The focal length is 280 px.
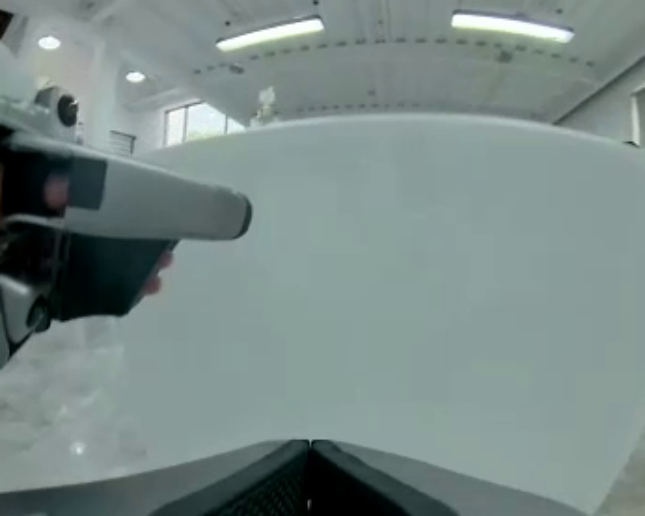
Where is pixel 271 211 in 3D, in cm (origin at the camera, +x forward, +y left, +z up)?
(59.8, 11.0, 10.2)

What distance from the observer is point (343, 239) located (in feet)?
1.895

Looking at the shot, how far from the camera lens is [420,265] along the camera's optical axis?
1.828 feet

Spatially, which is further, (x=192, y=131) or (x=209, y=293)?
(x=192, y=131)

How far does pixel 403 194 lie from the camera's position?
0.567 m

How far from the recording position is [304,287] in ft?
1.911

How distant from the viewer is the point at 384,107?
4762 mm

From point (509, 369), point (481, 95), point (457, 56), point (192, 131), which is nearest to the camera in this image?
point (509, 369)

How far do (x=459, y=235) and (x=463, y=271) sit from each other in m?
0.073

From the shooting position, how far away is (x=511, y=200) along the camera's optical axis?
54.0 cm

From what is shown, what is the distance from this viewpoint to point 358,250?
57.3 cm

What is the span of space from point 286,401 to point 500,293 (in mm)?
527

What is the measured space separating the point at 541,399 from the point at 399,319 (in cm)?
40.6

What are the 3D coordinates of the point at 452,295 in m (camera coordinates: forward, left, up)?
(0.547, -0.268, -0.072)

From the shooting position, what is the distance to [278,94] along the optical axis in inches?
175.06

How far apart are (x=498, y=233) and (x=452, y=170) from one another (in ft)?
0.534

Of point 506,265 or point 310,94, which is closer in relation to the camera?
point 506,265

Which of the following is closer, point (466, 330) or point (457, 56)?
point (466, 330)

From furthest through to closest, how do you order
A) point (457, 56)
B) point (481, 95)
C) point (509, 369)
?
point (481, 95) → point (457, 56) → point (509, 369)

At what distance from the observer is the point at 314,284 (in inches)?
22.86

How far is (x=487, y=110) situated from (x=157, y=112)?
9.642 meters

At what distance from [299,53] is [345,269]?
381.0cm

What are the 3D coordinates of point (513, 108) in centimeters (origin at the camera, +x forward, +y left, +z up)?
(386.6, -306.4, 246.1)
